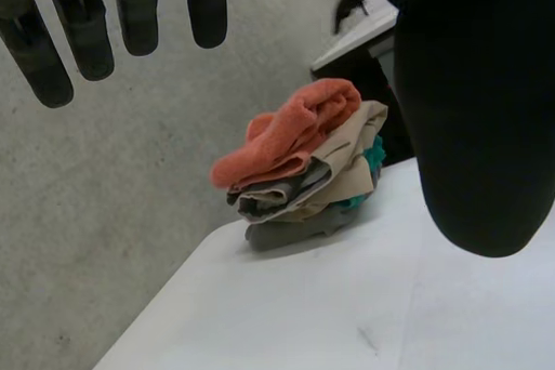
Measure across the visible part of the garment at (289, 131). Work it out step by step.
Real span ≈ 22.5 cm
Edges: (239, 190), (335, 79)
Apparent span = √((335 − 239)² + (190 − 79)²) = 147 px
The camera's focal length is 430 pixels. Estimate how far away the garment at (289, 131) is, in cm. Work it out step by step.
Distance from the camera = focal length × real span / apparent span = 430 × 22.5 / 147 = 65.8 cm
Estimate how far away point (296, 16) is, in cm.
179.9
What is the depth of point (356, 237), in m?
0.594
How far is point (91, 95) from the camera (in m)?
0.904
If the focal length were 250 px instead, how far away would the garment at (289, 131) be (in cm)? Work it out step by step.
Distance from the camera = focal length × real span / apparent span = 250 × 22.5 / 147 = 38.3 cm
